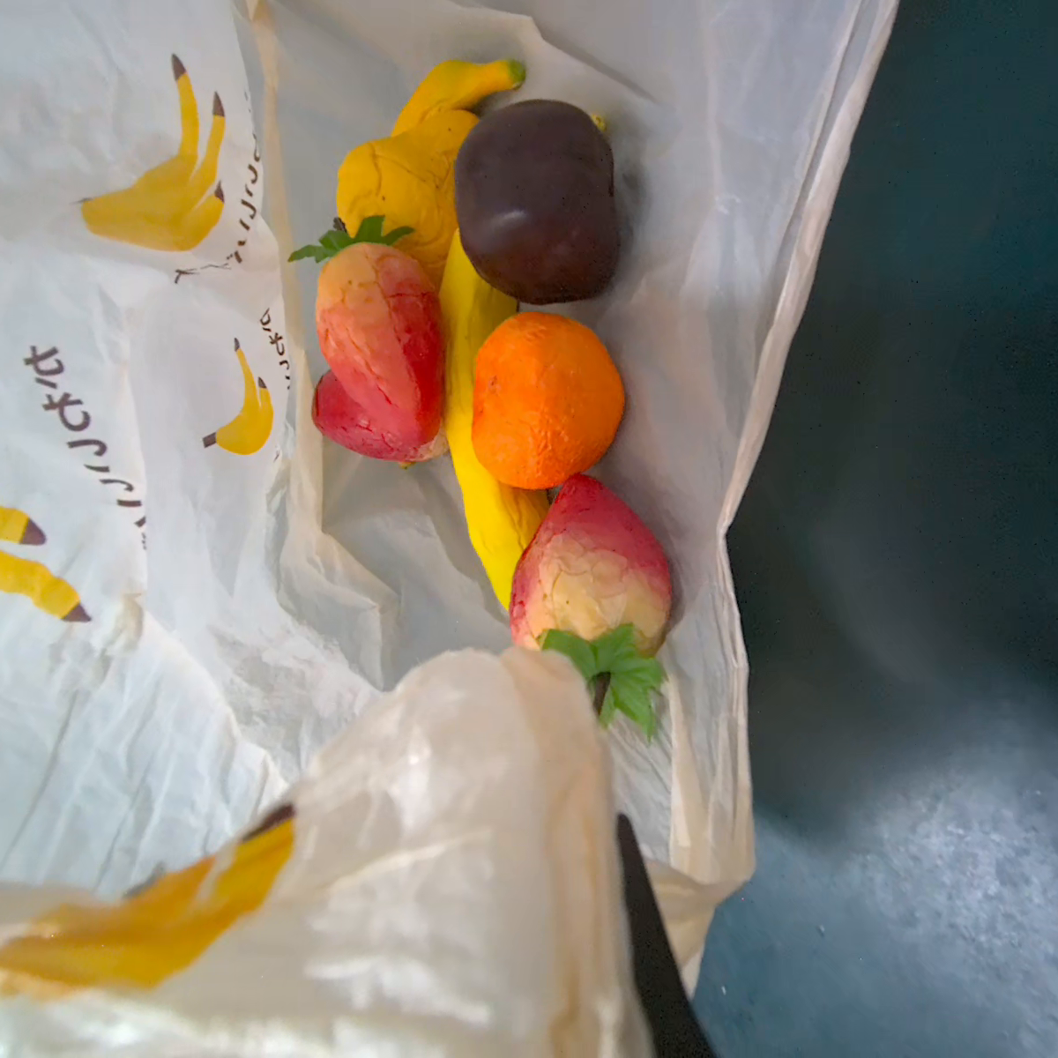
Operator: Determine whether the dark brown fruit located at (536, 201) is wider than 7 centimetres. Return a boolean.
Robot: False
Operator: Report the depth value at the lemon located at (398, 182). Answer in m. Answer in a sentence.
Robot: Along the camera's viewing axis, the lemon located at (398, 182) is 0.247 metres out.
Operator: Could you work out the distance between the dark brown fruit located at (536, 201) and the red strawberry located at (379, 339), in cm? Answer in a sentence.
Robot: Going straight from the dark brown fruit located at (536, 201) to the red strawberry located at (379, 339) covers 7.9 centimetres.
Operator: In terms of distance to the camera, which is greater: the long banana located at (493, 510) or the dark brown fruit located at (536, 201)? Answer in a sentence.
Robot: Of the long banana located at (493, 510) and the dark brown fruit located at (536, 201), the one sitting further away is the long banana.
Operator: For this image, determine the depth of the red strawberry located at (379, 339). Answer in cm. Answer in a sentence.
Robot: From the lens, the red strawberry located at (379, 339) is about 22.1 centimetres away.
